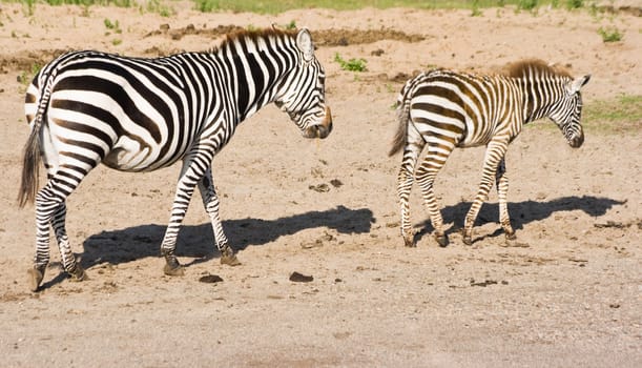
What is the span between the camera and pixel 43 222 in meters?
15.4

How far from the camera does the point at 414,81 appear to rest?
1948cm

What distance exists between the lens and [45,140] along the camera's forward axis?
15320 mm

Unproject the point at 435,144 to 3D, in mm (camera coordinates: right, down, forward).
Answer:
(1129, -389, 18906)

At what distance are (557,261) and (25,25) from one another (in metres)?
19.9

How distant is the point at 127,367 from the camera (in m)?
12.3

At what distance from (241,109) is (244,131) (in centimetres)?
918

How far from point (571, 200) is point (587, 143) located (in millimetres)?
3782

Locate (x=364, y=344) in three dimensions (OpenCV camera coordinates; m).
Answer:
(0.30, 1.11, 13.33)

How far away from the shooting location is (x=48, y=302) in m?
15.1

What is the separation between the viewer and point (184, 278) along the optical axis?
16719 millimetres

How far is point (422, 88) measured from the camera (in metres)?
19.0

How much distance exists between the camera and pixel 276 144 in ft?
85.3

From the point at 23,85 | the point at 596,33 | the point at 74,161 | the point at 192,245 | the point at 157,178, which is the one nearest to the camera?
the point at 74,161

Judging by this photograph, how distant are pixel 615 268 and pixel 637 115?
36.4 ft

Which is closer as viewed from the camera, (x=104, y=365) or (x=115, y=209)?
(x=104, y=365)

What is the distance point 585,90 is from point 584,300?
628 inches

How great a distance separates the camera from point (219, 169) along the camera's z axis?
78.2 feet

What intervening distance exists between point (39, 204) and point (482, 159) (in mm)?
10969

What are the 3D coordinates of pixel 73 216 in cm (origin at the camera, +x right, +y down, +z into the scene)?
(-263, 34, 2033)

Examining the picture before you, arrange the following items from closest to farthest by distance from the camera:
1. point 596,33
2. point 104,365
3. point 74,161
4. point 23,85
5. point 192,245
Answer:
point 104,365 → point 74,161 → point 192,245 → point 23,85 → point 596,33

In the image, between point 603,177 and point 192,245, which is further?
point 603,177
